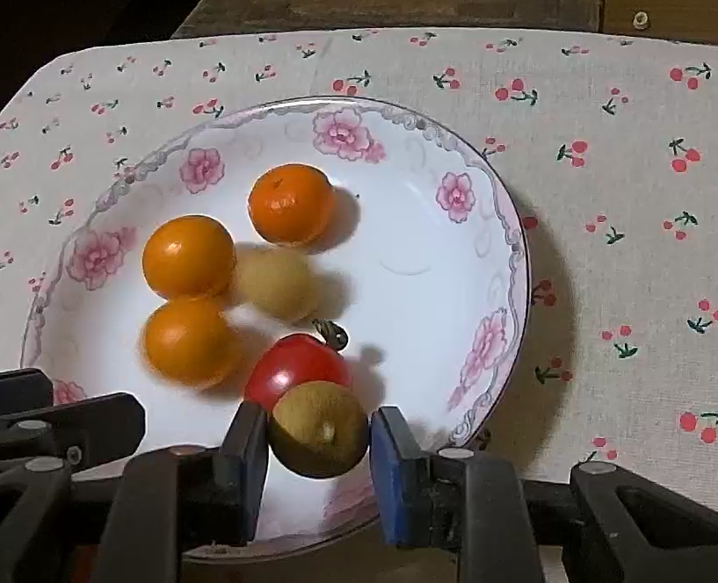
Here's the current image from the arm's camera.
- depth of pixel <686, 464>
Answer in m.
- Close to 0.183 meters.
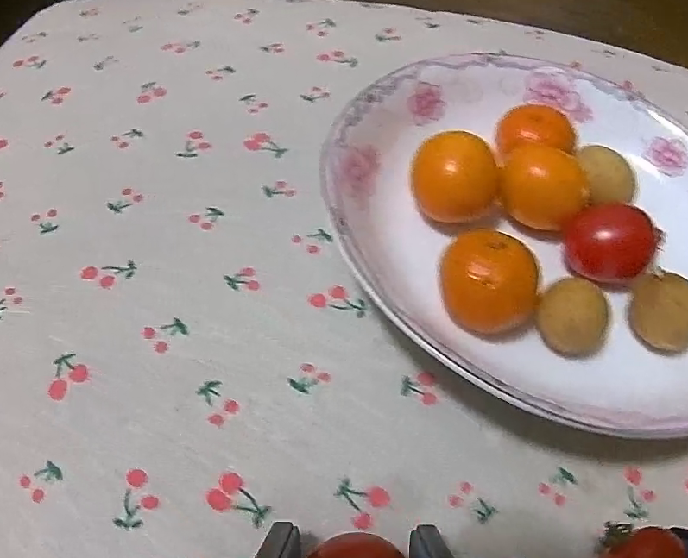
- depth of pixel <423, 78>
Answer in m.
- Close to 0.268 meters.
